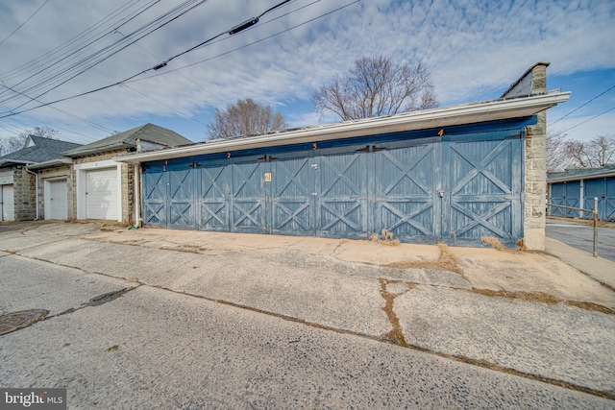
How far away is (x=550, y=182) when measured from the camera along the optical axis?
53.5 feet

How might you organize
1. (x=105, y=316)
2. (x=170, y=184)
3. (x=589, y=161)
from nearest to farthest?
(x=105, y=316) → (x=170, y=184) → (x=589, y=161)

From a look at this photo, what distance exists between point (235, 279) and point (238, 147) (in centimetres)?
452

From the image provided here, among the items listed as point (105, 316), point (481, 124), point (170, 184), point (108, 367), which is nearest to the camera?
point (108, 367)

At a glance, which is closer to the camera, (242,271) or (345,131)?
(242,271)

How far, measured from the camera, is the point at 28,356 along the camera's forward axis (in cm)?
194

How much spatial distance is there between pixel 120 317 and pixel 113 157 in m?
9.53

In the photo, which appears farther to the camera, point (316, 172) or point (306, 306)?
point (316, 172)

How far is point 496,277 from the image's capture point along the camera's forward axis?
336 cm

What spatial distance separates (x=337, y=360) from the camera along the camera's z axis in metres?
1.84

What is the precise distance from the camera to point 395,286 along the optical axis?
317 cm

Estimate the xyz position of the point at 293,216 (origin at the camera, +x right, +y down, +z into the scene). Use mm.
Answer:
(-412, 341, 6465)

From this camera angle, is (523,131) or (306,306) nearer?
(306,306)

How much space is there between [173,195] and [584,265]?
432 inches

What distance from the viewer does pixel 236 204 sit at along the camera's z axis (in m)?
7.23

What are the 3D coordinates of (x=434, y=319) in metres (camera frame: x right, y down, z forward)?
(1.40, 1.26, 2.40)

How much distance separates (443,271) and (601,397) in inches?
84.6

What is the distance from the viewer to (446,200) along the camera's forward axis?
5.05m

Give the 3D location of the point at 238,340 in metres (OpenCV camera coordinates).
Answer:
(-0.67, 1.32, 2.13)

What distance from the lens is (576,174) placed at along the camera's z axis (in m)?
14.6

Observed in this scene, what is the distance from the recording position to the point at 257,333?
2.23 m

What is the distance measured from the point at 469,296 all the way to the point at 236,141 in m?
6.19

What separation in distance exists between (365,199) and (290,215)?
7.30 feet
